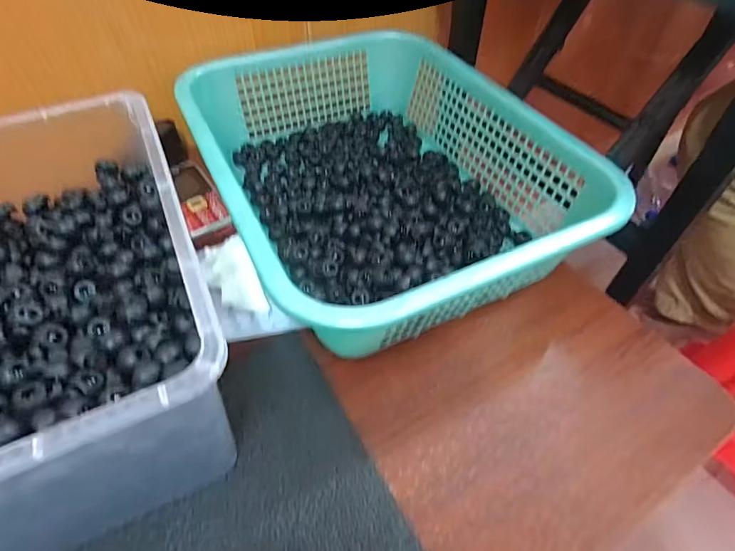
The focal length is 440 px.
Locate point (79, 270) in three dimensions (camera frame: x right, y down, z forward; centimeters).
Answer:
(-21.3, -0.3, 32.2)

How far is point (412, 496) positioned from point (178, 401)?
187mm

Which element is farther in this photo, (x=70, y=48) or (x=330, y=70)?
(x=330, y=70)

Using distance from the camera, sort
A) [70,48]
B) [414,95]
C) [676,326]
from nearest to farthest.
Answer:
1. [70,48]
2. [414,95]
3. [676,326]

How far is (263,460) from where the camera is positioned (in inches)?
11.70

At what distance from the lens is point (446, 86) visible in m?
0.500

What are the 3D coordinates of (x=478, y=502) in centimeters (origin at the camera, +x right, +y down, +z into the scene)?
(7.6, 15.6, 29.9)

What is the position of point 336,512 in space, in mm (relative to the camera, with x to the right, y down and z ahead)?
(-20, 151, 277)

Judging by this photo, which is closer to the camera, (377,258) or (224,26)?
(377,258)

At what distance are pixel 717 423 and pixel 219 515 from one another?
0.361 meters

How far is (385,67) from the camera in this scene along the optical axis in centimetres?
54.6

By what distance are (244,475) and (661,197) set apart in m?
0.460

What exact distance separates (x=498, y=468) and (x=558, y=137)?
28.5cm

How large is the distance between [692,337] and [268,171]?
798 millimetres

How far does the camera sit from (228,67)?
474 mm

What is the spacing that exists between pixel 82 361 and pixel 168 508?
0.108 meters

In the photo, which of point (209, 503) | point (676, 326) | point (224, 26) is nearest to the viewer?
point (209, 503)

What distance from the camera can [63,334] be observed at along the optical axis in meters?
0.263

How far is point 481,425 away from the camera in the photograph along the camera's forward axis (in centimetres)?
33.2

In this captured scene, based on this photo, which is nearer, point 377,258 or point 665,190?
point 377,258

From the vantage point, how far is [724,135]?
1.223 feet

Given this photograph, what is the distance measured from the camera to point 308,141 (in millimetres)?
533

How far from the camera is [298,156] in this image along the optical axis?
20.20 inches
